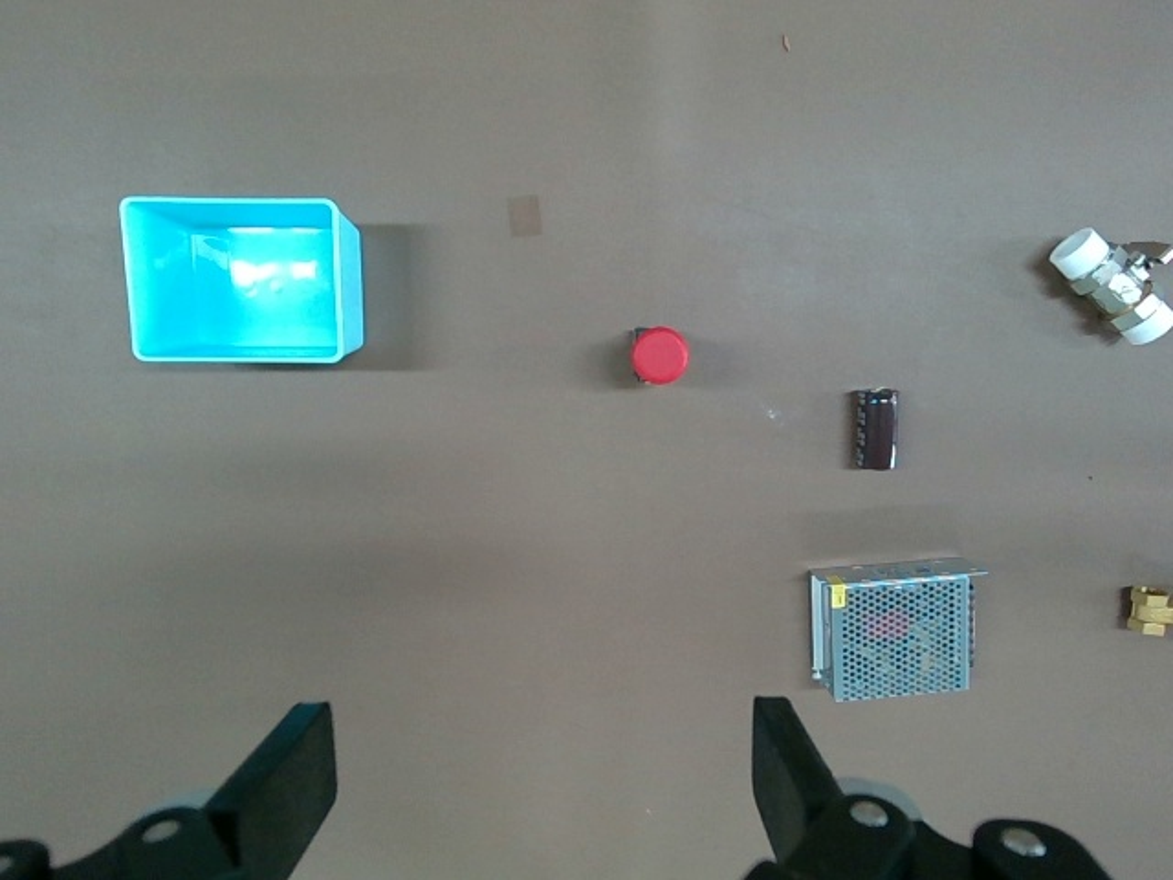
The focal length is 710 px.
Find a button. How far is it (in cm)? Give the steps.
Location: (660, 356)
Opposite edges: (629, 356), (690, 356)
Apparent span = 690 − 629 = 61 px
Physical span ≈ 4.1 cm
Distance from the camera = focal length × physical span / apparent span = 710 × 4.1 / 61 = 47.7 cm
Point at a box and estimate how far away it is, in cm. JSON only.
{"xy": [241, 281], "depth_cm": 53.9}
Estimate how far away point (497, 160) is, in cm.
52.9
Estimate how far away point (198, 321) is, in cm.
53.9
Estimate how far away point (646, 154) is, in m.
0.530
